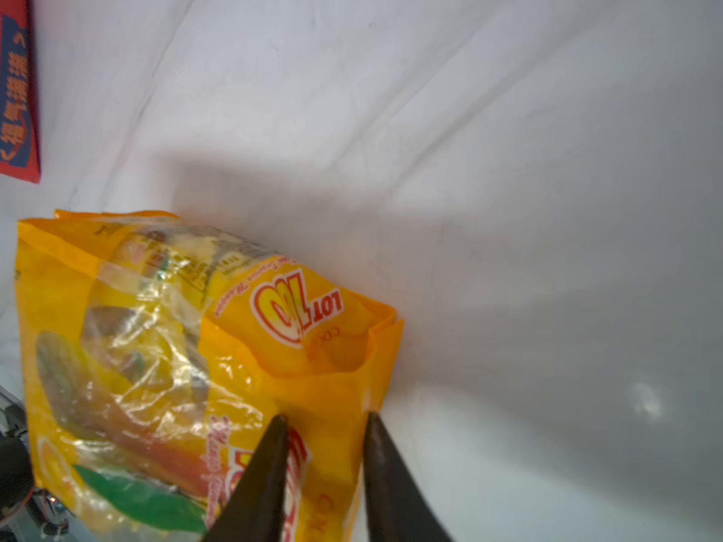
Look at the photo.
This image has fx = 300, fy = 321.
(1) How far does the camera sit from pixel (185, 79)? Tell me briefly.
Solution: The camera sees pixel (185, 79) at a depth of 13.6 centimeters.
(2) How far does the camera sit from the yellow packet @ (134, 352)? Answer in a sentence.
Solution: The camera sees the yellow packet @ (134, 352) at a depth of 9.3 centimeters.
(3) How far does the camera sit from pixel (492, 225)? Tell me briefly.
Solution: The camera sees pixel (492, 225) at a depth of 9.9 centimeters.
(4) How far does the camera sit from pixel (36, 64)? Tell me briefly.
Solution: The camera sees pixel (36, 64) at a depth of 19.9 centimeters.
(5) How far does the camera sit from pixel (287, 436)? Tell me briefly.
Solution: The camera sees pixel (287, 436) at a depth of 8.4 centimeters.
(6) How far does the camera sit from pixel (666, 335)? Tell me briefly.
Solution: The camera sees pixel (666, 335) at a depth of 9.0 centimeters.
